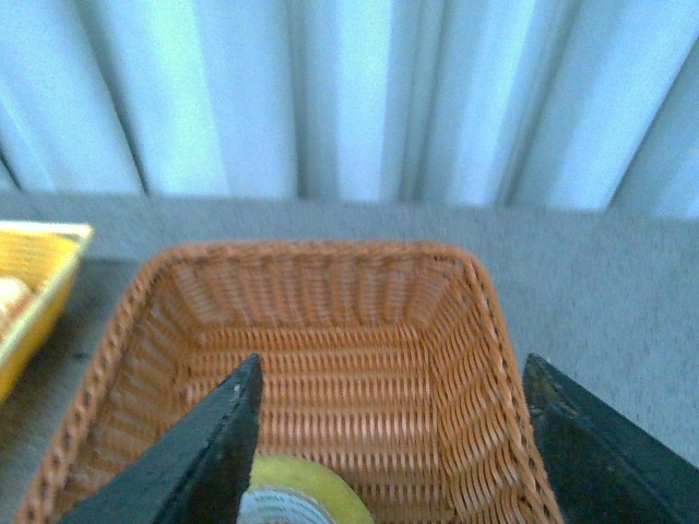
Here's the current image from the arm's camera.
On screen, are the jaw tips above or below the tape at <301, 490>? above
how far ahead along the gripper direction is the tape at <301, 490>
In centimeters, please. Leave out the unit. 5
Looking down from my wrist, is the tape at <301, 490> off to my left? yes
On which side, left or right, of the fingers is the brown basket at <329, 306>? left
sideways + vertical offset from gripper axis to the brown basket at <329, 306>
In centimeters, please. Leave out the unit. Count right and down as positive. [-2, 12]
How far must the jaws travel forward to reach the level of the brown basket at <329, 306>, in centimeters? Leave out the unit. 20
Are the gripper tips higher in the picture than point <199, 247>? no
